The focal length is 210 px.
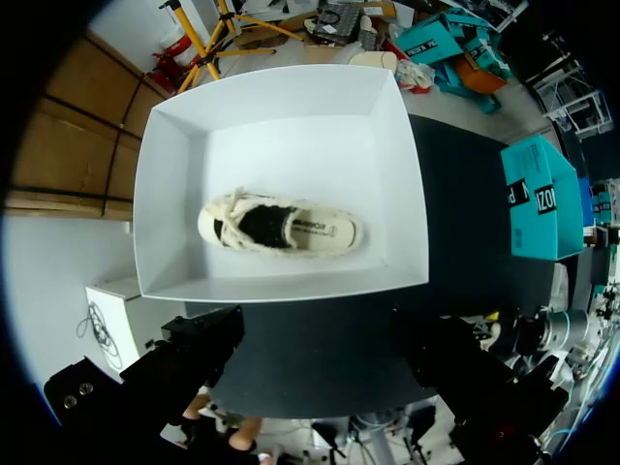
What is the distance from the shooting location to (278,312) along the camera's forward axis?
1.126 feet

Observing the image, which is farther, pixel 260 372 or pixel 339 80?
pixel 260 372

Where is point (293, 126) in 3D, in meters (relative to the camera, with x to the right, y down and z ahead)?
(-0.041, -0.204, 0.335)

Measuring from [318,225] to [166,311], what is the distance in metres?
1.191

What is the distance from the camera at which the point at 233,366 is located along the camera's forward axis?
1.130 feet

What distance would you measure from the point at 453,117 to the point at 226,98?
1.494 meters

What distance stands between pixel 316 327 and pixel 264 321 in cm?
9.4

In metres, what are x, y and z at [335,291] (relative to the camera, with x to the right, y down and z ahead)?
(0.022, 0.058, 0.219)

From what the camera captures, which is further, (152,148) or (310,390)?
(310,390)

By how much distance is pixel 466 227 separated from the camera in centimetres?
34.7

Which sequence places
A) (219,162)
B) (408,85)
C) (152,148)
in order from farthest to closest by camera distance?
1. (408,85)
2. (219,162)
3. (152,148)

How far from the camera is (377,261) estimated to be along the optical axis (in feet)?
1.127

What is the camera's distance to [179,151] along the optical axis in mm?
299

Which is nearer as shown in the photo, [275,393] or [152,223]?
[152,223]

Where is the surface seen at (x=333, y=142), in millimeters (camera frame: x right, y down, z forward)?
(33, -169, 337)

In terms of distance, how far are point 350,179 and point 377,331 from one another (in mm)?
283

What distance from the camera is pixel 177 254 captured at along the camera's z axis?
1.011 feet

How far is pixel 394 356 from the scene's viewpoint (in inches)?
13.68

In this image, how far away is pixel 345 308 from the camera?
1.131ft

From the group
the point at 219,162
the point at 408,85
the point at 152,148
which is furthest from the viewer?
the point at 408,85

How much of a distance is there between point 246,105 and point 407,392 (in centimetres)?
68.2

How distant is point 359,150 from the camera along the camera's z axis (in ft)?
1.110

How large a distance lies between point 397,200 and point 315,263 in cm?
16.8
